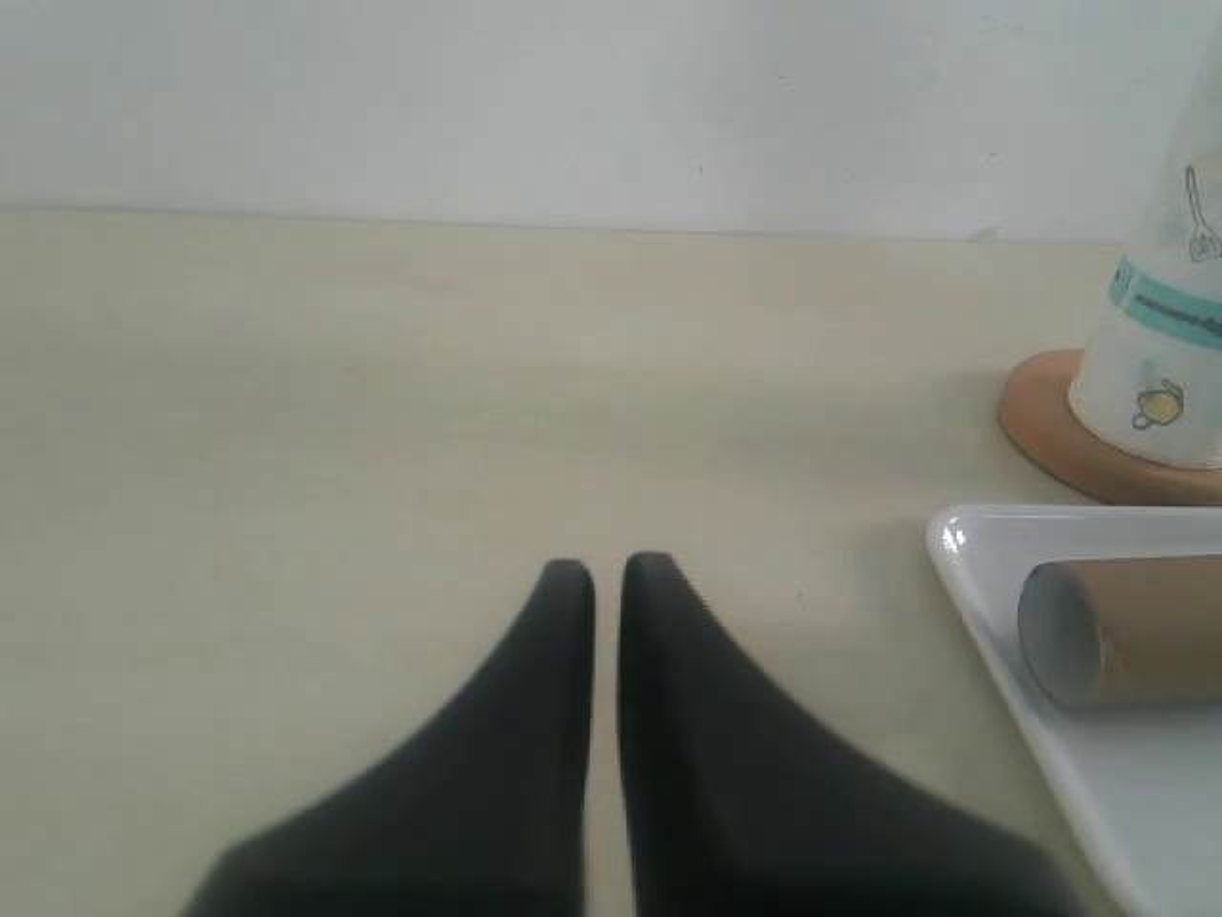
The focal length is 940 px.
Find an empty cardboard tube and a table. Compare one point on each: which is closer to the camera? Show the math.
Empty cardboard tube: at (1146, 627), depth ≈ 29.8 cm
Table: at (384, 383), depth ≈ 48.5 cm
Compare the depths: 29.8 < 48.5
Closer to the camera: empty cardboard tube
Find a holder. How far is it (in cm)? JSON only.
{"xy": [1043, 421], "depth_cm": 46.6}
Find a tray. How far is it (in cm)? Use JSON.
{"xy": [963, 554], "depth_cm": 39.6}
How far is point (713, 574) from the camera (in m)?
0.38
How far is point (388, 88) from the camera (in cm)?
61.2
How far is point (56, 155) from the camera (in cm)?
62.4
